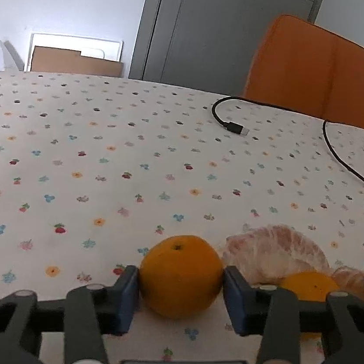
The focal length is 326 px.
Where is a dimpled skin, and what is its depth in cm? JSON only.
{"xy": [180, 276], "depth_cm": 13.7}
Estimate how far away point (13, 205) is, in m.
0.188
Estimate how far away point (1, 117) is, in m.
0.269
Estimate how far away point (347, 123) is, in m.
0.702
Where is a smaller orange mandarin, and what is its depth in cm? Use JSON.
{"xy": [310, 287], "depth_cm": 15.9}
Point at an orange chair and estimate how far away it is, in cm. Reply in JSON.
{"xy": [326, 79], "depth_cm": 66.8}
